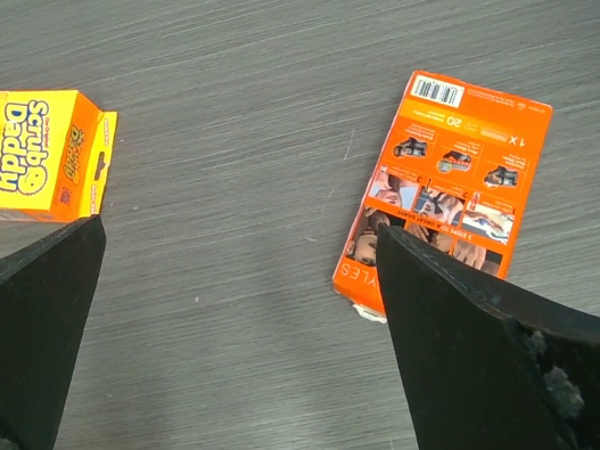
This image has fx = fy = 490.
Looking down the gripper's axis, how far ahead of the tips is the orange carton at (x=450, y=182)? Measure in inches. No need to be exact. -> Close to 5in.
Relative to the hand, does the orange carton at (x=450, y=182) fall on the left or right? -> Right for the orange carton at (x=450, y=182).
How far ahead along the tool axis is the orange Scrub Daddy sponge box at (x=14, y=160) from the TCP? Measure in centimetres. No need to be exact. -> Something like 18cm.
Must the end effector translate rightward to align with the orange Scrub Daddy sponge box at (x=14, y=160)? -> no
